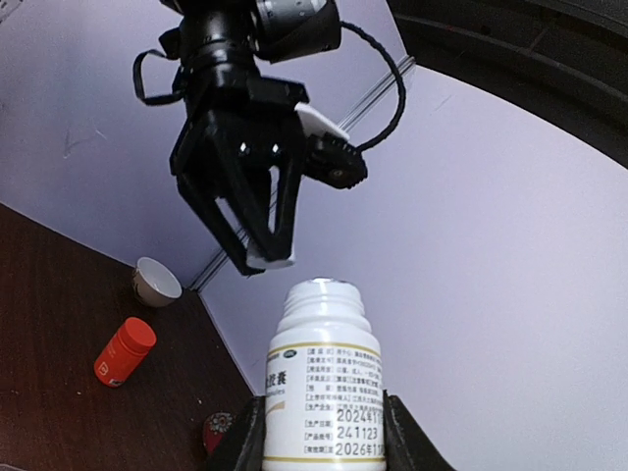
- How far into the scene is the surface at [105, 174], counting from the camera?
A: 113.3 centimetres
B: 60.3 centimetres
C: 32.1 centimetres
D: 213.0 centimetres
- B
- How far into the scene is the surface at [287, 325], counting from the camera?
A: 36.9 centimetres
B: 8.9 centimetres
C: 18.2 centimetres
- B
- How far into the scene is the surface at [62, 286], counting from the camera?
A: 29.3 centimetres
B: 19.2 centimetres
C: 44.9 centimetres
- C
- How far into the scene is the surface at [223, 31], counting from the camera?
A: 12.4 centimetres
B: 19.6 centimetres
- B
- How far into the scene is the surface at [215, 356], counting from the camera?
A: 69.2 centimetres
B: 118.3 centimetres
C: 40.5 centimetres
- A
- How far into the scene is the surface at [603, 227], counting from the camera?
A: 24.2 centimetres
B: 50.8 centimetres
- B
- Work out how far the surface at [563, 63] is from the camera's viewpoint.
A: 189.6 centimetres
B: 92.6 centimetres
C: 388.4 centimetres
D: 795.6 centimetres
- A
